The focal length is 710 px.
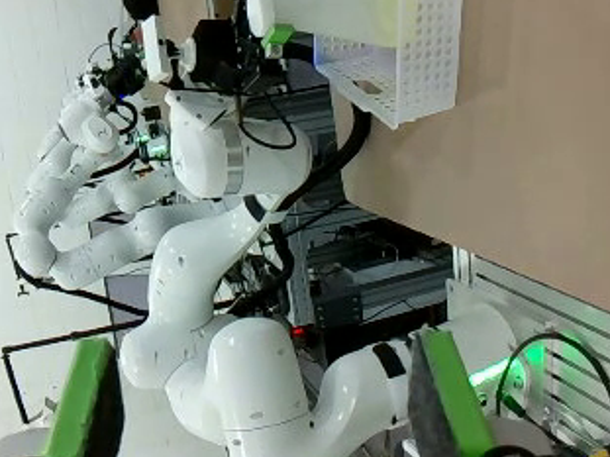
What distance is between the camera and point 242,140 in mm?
855

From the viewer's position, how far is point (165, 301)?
3.155 ft

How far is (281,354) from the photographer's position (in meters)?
0.837

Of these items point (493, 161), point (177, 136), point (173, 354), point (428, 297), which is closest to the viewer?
point (493, 161)

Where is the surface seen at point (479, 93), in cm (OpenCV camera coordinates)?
(16.8, -12.7, 66.1)

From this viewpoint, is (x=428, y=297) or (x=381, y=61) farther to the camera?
(x=428, y=297)

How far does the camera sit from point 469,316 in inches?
36.89

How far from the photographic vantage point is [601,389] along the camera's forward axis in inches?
29.97

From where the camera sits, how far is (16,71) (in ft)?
13.404

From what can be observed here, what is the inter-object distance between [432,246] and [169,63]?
1.545 m

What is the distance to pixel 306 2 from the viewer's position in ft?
2.334

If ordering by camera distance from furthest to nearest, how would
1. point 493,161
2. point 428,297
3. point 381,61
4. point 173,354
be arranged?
point 428,297, point 173,354, point 381,61, point 493,161

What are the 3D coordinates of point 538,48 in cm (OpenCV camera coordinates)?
(19.6, -14.6, 56.1)

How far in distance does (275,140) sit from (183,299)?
258 mm

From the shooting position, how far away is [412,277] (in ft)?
6.940

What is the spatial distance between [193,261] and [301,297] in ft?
3.212

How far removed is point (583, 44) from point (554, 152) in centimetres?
10.0

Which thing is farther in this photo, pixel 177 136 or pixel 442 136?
pixel 177 136

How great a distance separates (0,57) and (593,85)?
13.774 ft

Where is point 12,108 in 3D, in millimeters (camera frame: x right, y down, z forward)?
(-1800, -729, 4113)

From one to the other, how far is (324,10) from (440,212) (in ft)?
0.823

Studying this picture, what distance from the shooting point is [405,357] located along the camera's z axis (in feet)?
2.861

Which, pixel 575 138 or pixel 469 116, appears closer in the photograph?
pixel 575 138
